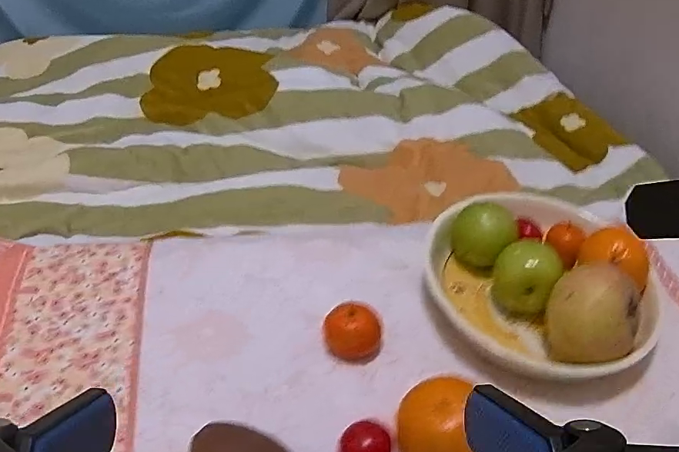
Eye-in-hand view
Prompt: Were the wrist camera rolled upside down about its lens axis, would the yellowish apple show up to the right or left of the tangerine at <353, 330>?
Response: left

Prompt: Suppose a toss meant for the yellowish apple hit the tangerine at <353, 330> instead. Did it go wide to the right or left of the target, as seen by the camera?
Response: left

